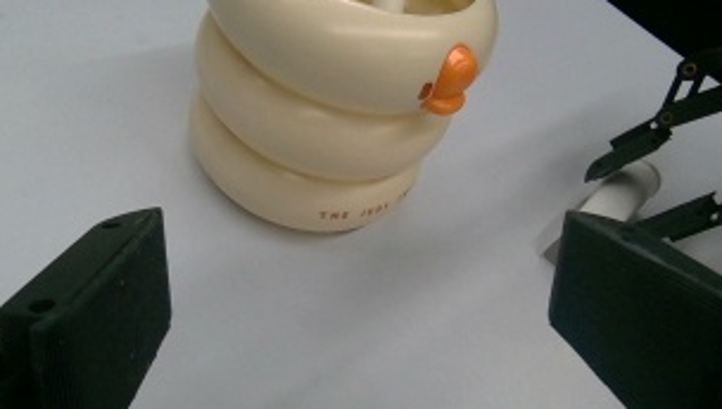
How far does the spot at (34, 36) lie from the point of view of this shot?
[A] 24 cm [B] 17 cm
[A] 24 cm
Range to the holder at (336, 103)?
[A] 28 cm [B] 48 cm [C] 9 cm [D] 16 cm
[D] 16 cm
Pick the farther one: the spot at (172, 89) or the spot at (390, 53).
[A] the spot at (390, 53) [B] the spot at (172, 89)
[B] the spot at (172, 89)
From the camera's point of view, which is nearer: the spot at (46, 89) or the orange beak-like knob at (450, 79)?
[A] the orange beak-like knob at (450, 79) [B] the spot at (46, 89)
[A] the orange beak-like knob at (450, 79)
what depth is the spot at (22, 174) at
[A] 13 cm [B] 19 cm
[B] 19 cm
